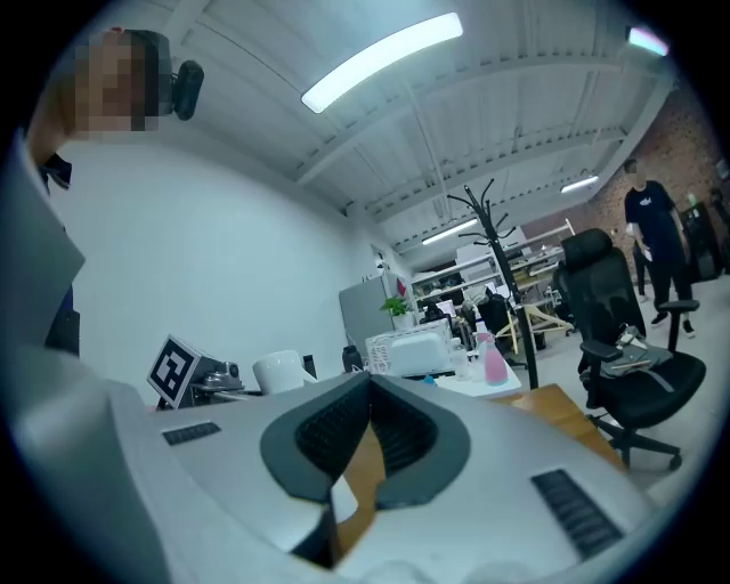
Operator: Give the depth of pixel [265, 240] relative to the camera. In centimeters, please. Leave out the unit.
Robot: 115.9
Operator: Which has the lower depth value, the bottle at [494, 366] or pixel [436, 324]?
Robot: bottle at [494, 366]
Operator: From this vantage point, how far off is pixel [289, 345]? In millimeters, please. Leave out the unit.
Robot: 1087
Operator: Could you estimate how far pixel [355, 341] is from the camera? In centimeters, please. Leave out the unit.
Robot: 156.2
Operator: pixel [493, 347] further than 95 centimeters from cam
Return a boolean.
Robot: false
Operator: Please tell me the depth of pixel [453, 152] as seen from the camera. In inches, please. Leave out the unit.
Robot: 66.5
